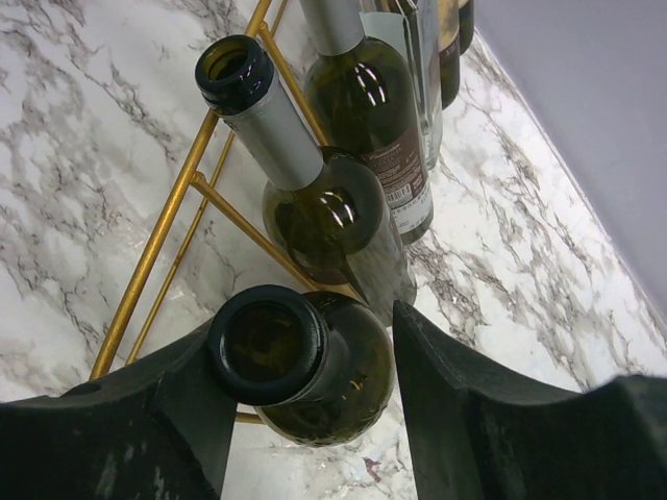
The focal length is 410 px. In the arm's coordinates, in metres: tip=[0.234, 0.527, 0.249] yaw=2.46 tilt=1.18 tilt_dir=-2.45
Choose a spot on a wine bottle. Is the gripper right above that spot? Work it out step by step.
Wine bottle: pixel (325, 210)
Where the gripper would land: (218, 342)
Error right in the image: about 0.021 m
Error up in the image: about 0.056 m
Image right, in the arm's axes = (cos(yaw), sin(yaw)) = (cos(2.46), sin(2.46)) = (-0.777, 0.630)
Image up, in the arm's axes = (-sin(yaw), cos(yaw)) = (-0.630, -0.777)
Move = error right * image right + error up * image up = 0.021 * (-0.777, 0.630) + 0.056 * (-0.630, -0.777) = (-0.052, -0.030) m
Goal = tip + move = (0.234, 0.527) + (-0.052, -0.030) = (0.182, 0.497) m
Length of the move = sqrt((-0.052)^2 + (-0.030)^2) = 0.060 m
Lined up (within 0.02 m)? 0.060 >= 0.02, so no
